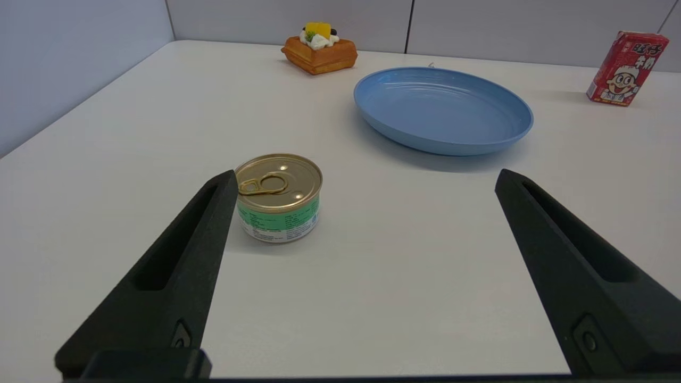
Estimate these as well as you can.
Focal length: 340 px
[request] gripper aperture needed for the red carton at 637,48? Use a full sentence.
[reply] The physical width of the red carton at 637,48 comes out to 0.056 m.
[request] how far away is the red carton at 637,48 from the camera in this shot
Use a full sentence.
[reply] From where the picture was taken, the red carton at 637,48 is about 0.432 m away.
